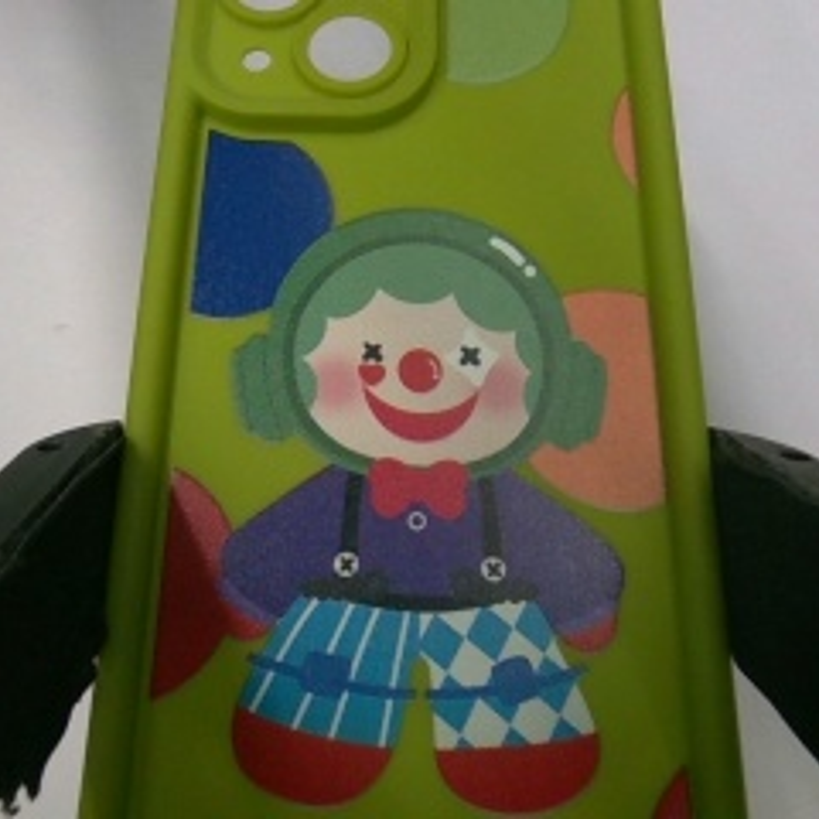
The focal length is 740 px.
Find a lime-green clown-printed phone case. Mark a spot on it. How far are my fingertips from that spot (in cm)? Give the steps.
Where the fingertips would meet: at (392, 452), depth ≈ 11.2 cm
Lime-green clown-printed phone case: at (418, 605), depth ≈ 8.5 cm
Forward = object depth − fingertip depth = 8.5 − 11.2 = -2.7 cm
Right of the fingertips ≈ 0.1 cm
Down from the fingertips ≈ 1.6 cm
Distance = √(forward² + right² + down²) = √((-2.7)² + 0.1² + 1.6²) = 3.1 cm
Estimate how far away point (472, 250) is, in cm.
9.4
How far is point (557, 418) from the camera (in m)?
0.09
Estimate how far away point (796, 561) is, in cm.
7.3
